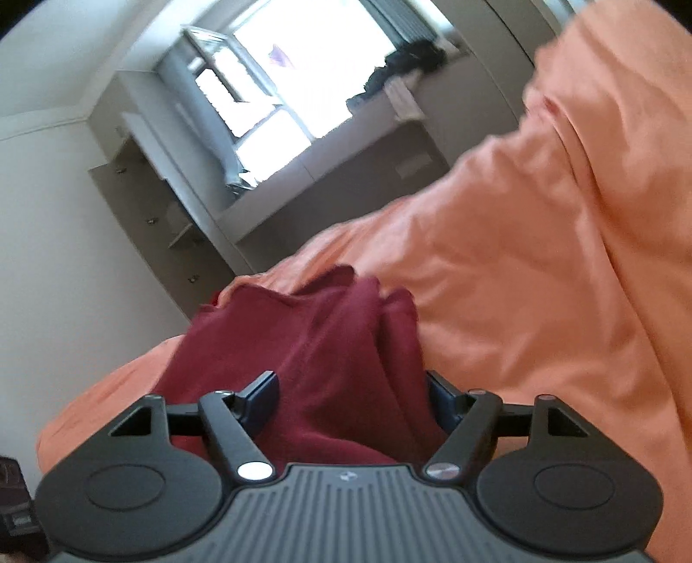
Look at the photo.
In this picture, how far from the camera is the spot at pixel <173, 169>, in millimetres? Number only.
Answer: 1638
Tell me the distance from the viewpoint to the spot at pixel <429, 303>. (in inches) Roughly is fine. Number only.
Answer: 8
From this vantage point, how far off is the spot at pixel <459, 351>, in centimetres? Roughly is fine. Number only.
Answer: 16
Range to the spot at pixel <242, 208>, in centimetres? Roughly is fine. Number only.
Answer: 178
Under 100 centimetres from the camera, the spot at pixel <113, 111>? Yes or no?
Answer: no
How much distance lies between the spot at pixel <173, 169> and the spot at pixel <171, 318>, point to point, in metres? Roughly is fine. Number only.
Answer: 0.95
